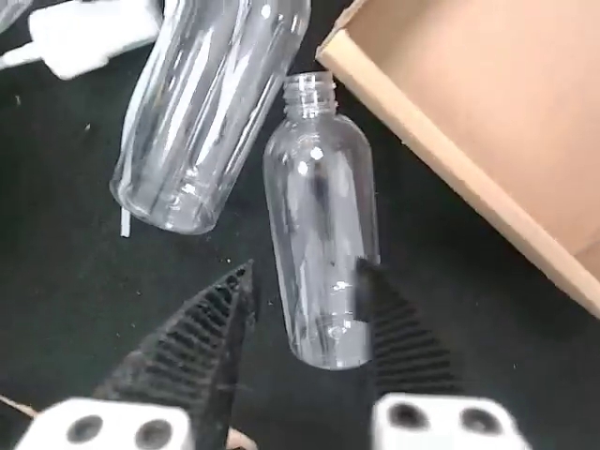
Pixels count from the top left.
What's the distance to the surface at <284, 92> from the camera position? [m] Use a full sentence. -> The range from the camera to the surface at <284, 92> is 0.169 m.
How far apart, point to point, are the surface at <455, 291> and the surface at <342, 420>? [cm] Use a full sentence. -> The distance separating the surface at <455, 291> and the surface at <342, 420> is roughly 9.4 cm.
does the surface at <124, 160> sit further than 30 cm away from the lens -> nope
